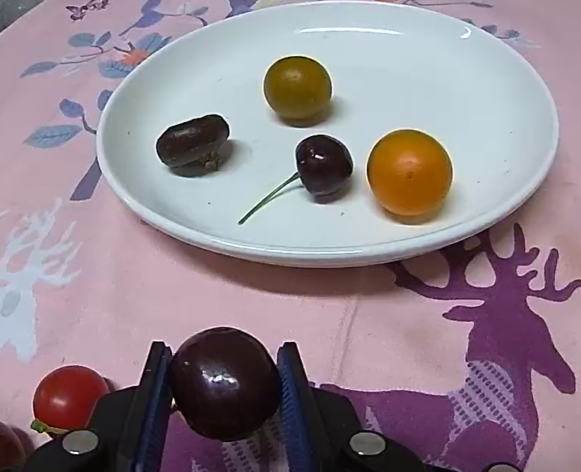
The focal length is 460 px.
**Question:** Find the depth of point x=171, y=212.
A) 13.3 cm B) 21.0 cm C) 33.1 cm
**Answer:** B) 21.0 cm

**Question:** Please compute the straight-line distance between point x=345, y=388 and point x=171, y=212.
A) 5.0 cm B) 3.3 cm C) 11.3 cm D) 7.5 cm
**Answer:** C) 11.3 cm

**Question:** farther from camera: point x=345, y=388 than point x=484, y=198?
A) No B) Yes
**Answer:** A) No

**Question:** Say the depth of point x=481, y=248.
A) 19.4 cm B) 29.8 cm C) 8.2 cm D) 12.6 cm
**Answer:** A) 19.4 cm

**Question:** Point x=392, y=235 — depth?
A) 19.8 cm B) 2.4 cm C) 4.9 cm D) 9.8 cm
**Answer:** A) 19.8 cm

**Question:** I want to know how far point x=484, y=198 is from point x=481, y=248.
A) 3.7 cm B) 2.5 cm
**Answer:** B) 2.5 cm

